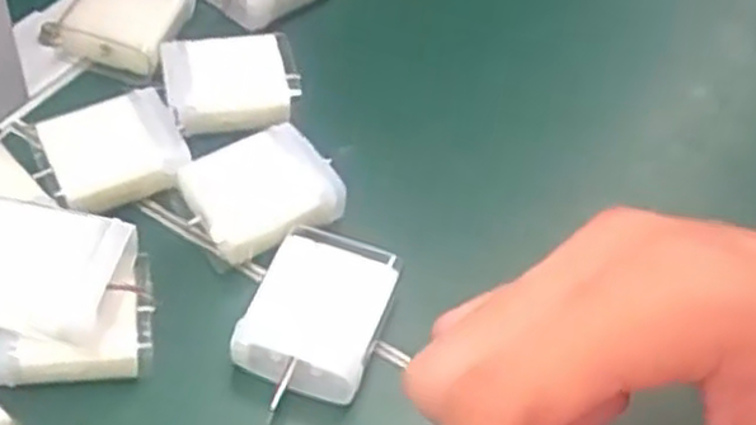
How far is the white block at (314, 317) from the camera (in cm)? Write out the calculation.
Endpoints: (344, 237), (289, 391)
True size ≈ 5.3 cm
Size in pixels = √((344 − 289)² + (391 − 237)²) = 164 px
Focal length ≈ 940 px
Depth = focal length × true size / size in pixels = 940 × 5.3 / 164 = 30.4 cm
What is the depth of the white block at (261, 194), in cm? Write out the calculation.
Endpoints: (198, 220), (329, 162)
True size ≈ 5.1 cm
Size in pixels = √((329 − 198)² + (220 − 162)²) = 143 px
Depth = focal length × true size / size in pixels = 940 × 5.1 / 143 = 33.5 cm
